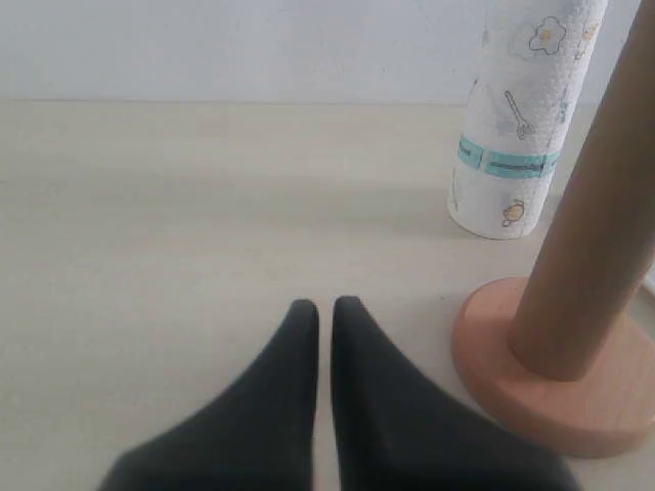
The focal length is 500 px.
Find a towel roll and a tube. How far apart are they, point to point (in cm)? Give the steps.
Towel roll: pixel (517, 134), depth ≈ 38.8 cm
Tube: pixel (594, 215), depth ≈ 24.7 cm
Difference in the image plane ≈ 6.6 cm
Depth difference = 38.8 - 24.7 = 14.1 cm
Straight-line distance = √(difference in the image plane² + depth difference²) = √(6.6² + 14.1²) = 15.6 cm
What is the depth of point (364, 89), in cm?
65.1
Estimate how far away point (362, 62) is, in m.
0.630
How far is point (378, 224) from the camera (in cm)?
45.3
